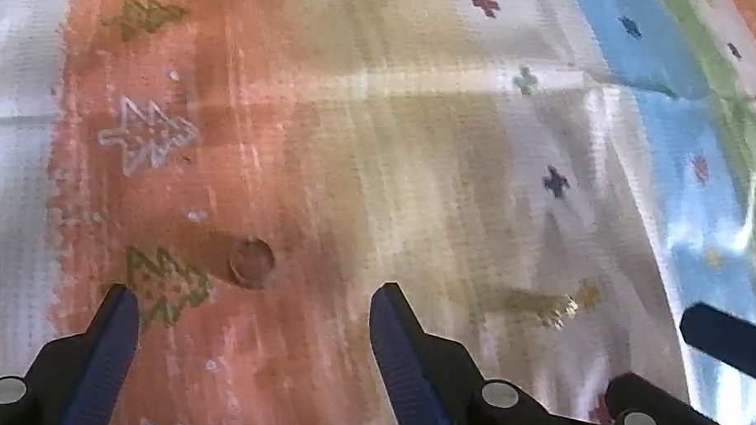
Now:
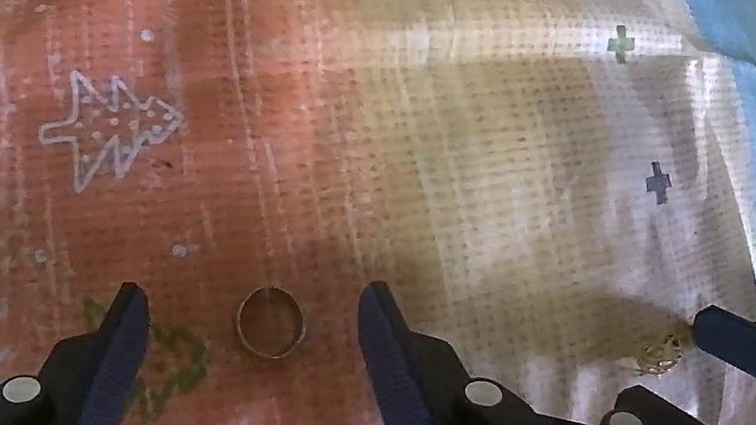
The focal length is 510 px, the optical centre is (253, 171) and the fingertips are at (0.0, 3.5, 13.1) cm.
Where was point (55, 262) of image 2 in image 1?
[108, 221]
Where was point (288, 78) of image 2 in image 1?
[269, 107]
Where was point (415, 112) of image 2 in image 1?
[356, 129]
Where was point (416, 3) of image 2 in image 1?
[360, 55]
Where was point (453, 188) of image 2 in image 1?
[382, 180]
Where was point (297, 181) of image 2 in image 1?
[273, 173]
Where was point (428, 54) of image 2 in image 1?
[367, 90]
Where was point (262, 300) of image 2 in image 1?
[248, 249]
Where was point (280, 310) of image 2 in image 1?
[260, 256]
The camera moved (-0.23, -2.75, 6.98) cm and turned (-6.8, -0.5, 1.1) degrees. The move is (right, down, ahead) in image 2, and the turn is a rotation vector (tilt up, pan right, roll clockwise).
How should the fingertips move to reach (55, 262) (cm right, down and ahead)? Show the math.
Match in image 1: (108, 221)
Lens distortion: small
Corrected for the turn = (108, 221) rotated by (6.8, 0.5, -1.1) degrees = (114, 163)
Disparity in y = 163 - 262 = -99 px
Pixels from centre = 163 - 171 = -8 px
Depth = (focal length * move down - pixels from centre * move ahead) / disparity = (510 * (-2.75) - (-8) * 6.98) / (-99) = (-1402.5 - (-55.84)) / (-99) = -1346.66 / (-99) = 13.6 cm
Right of the camera: about -5.6 cm
Down from the camera: about 2.6 cm
Offset = (right, down, depth) - fingertips = (-5.6, 2.6, 13.6) - (0.0, 3.5, 13.1) = (-5.6, -0.9, 0.5) cm
Between the fingers? no
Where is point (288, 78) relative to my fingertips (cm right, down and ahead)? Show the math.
Match in image 1: (269, 107)
Lens distortion: small
Corrected for the turn = (269, 107) rotated by (6.8, 0.5, -1.1) degrees = (272, 44)
Disparity in y = 44 - 78 = -34 px
Pixels from centre = 44 - 171 = -127 px
Depth = (focal length * move down - pixels from centre * move ahead) / disparity = (510 * (-2.75) - (-127) * 6.98) / (-34) = (-1402.5 - (-886.46)) / (-34) = -516.04 / (-34) = 15.2 cm
Right of the camera = (x - centre x) * depth / focal length = (288 - 253) * 15.2 / 510 = 1.0 cm
Down from the camera = (y - centre y) * depth / focal length = (78 - 171) * 15.2 / 510 = -2.8 cm
Offset = (right, down, depth) - fingertips = (1.0, -2.8, 15.2) - (0.0, 3.5, 13.1) = (1.0, -6.3, 2.1) cm
Between the fingers? no
